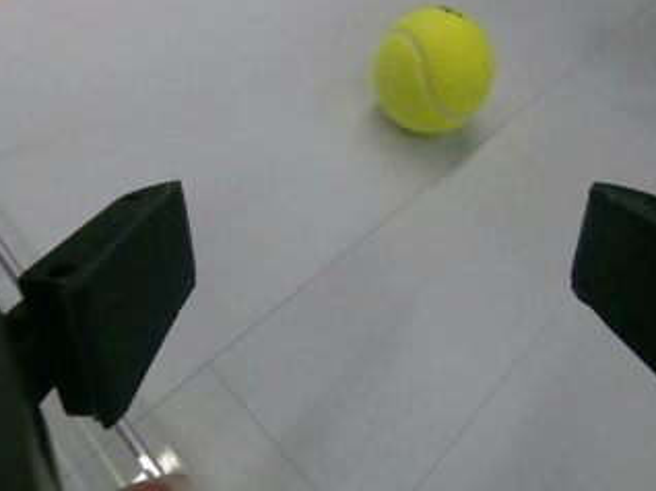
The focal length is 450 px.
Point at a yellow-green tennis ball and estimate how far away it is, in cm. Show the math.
Location: (436, 56)
Edges: (374, 70), (492, 70)
Span in the image = 492 - 374 = 118 px
Real span ≈ 6.1 cm
Depth = focal length * real span / span in the image = 450 * 6.1 / 118 = 23.3 cm
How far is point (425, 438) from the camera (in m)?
0.177
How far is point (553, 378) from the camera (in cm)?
19.7
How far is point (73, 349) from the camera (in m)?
0.065
